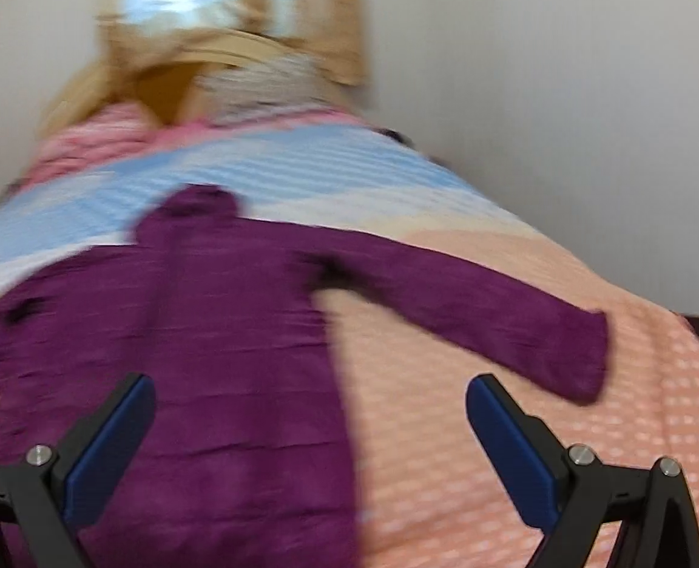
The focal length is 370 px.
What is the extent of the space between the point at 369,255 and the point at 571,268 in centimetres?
34.6

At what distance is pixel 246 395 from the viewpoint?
32.3cm

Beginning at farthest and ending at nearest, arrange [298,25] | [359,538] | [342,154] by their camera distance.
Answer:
1. [298,25]
2. [342,154]
3. [359,538]

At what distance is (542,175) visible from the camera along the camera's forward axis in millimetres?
1435

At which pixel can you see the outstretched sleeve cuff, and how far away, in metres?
(577, 363), 0.338 metres

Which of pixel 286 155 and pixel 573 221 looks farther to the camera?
pixel 573 221

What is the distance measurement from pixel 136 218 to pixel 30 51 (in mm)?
1879

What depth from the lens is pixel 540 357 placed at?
1.142 feet

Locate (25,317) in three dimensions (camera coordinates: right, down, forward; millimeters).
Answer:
(-474, 56, 396)

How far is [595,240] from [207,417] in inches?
56.95

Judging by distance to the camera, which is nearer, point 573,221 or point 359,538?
point 359,538

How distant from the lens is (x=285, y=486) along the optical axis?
254mm

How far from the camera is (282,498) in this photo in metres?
0.25

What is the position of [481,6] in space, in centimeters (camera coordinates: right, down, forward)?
(67.9, -130.3, 134.2)

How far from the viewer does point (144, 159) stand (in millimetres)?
1170

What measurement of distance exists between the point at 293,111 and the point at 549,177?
46.54 inches

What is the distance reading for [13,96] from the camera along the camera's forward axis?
1.30m

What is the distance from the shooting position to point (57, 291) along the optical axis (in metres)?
0.45
